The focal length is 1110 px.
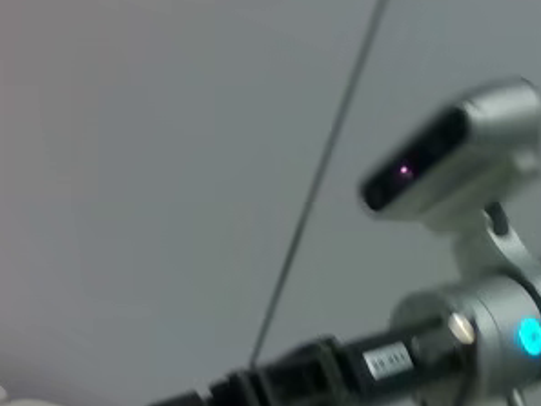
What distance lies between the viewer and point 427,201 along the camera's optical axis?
54.2cm

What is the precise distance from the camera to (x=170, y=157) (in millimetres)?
837

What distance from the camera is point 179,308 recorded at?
84.1 centimetres

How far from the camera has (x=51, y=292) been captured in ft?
2.831

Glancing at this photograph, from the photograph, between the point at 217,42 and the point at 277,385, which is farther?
the point at 217,42

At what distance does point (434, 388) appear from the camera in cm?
52.2

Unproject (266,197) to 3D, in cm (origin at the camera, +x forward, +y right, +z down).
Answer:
(82.3, -0.3, -0.4)

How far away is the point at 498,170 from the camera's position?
0.529 m

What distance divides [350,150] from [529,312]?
307 mm

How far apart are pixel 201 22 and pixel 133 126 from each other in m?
0.092

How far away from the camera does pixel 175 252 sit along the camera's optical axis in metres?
0.840

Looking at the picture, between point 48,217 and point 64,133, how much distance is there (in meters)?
0.065

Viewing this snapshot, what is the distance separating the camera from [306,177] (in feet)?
2.673

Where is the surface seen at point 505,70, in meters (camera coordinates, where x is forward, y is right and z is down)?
(0.778, 0.164, -0.092)

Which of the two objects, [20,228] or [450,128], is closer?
[450,128]

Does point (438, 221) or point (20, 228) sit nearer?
point (438, 221)

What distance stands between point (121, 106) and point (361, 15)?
19.1 cm

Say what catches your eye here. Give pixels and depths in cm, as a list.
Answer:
- grey wall [115, 71]: 84.4 cm
